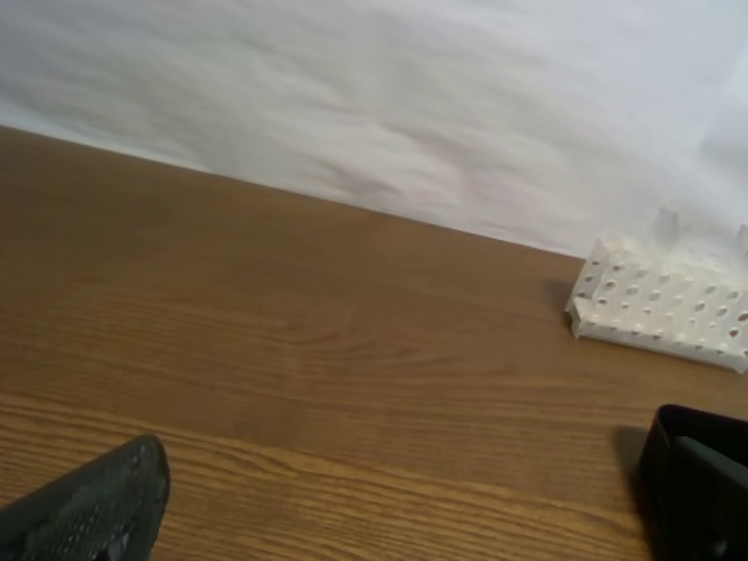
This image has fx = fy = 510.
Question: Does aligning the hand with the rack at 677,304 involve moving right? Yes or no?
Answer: yes

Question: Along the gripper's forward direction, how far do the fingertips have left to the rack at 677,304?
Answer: about 33.8 centimeters

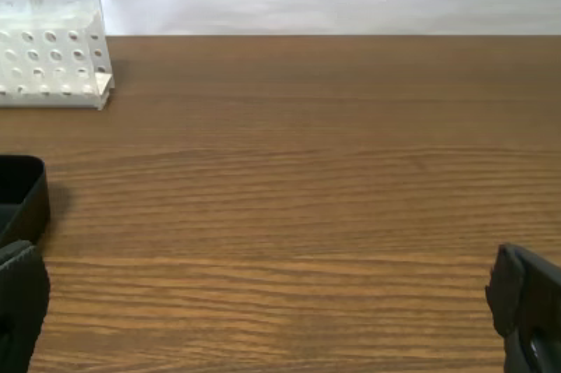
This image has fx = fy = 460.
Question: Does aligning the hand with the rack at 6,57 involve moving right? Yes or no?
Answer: no

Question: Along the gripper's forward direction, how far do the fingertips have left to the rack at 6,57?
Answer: about 31.8 centimeters

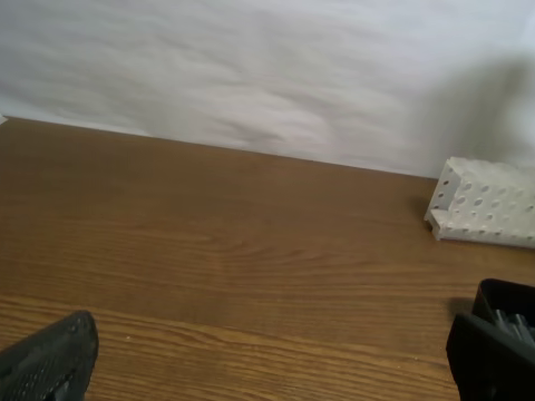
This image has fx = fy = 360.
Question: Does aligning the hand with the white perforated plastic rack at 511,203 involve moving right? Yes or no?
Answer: yes

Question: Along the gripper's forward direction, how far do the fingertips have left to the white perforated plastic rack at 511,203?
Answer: about 32.7 centimeters

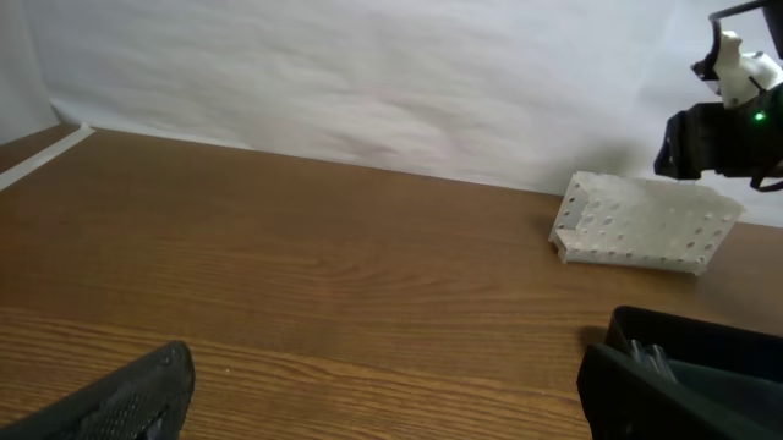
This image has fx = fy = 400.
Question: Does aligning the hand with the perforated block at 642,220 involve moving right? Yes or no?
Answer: yes

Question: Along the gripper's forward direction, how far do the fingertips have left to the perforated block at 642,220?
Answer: about 32.8 centimeters

